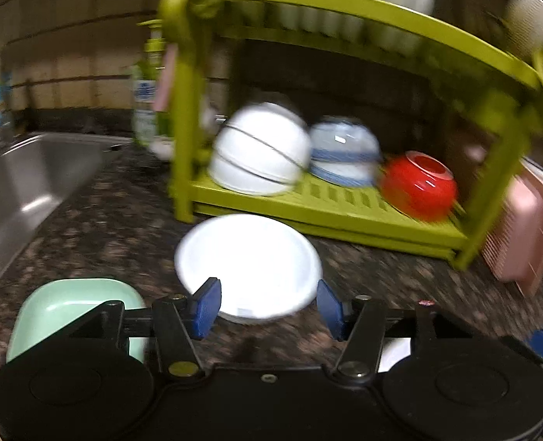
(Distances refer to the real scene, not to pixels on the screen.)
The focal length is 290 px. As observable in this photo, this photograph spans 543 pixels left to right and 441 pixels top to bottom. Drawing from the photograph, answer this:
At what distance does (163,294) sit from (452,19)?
22.76 inches

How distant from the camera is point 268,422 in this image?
46 millimetres

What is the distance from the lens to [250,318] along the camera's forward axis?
8.35 inches

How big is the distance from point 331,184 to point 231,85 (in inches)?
9.74

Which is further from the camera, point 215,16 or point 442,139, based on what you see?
point 442,139

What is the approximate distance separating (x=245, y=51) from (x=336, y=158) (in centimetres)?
27.3

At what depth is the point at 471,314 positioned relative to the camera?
30.0cm

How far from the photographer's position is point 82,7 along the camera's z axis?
427mm

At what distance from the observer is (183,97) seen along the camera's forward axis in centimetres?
27.1

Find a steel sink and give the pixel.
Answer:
(15,196)

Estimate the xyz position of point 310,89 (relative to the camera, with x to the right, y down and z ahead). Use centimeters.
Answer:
(7.6, -25.7, 52.2)

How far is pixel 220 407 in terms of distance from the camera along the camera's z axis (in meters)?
0.050

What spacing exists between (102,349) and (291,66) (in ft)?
1.819

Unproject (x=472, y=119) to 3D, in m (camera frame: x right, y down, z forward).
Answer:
(0.258, -0.128, 0.288)

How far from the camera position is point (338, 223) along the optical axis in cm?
35.5

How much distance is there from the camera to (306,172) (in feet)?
1.389

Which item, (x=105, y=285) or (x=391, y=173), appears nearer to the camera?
(x=105, y=285)
